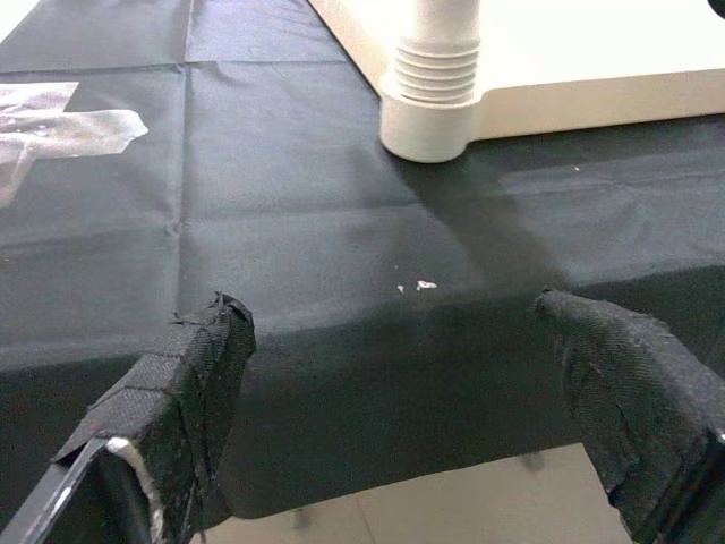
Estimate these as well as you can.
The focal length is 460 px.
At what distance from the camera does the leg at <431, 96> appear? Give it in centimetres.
25.0 cm, roughly.
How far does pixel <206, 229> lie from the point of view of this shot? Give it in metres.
Roughly 0.222 m from the viewpoint.
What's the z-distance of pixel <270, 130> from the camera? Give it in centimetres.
Its depth is about 29.4 cm.
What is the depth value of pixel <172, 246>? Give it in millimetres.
212 mm from the camera.
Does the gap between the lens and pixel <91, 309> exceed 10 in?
no
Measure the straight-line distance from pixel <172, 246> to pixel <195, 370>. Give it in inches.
That's roughly 6.1 in.
